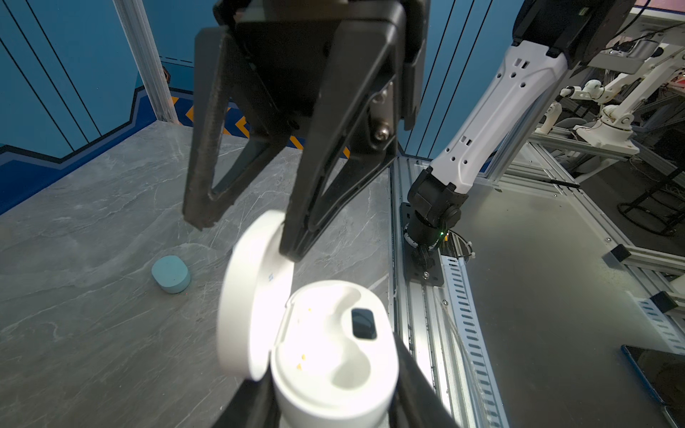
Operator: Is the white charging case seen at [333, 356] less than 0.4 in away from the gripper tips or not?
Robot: no
